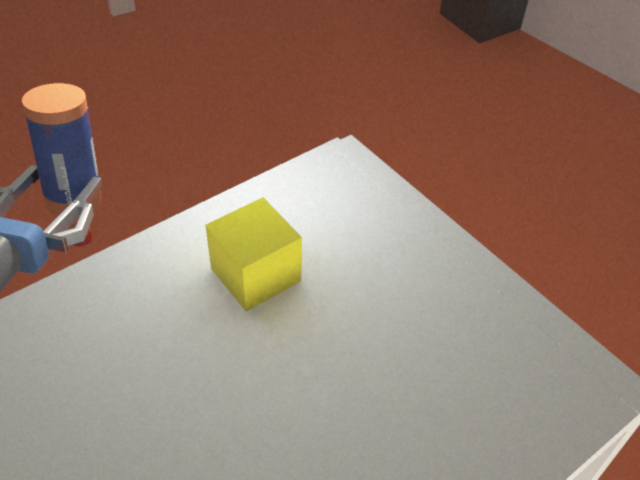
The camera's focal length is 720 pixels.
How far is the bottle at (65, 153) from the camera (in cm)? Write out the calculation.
Actual span ≈ 13.6 cm
Opposite edges: (50, 84), (75, 198)
Span in the image = √((75 - 50)² + (198 - 84)²) = 117 px
Distance from the camera = focal length × actual span / span in the image = 720 × 13.6 / 117 = 83.7 cm
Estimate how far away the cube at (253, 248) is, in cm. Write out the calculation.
Actual span ≈ 5.0 cm
Opposite edges: (233, 211), (278, 293)
Span in the image = √((278 - 233)² + (293 - 211)²) = 94 px
Distance from the camera = focal length × actual span / span in the image = 720 × 5.0 / 94 = 38.3 cm
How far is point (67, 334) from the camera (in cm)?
36.7
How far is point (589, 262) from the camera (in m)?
2.137
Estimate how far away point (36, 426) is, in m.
0.332
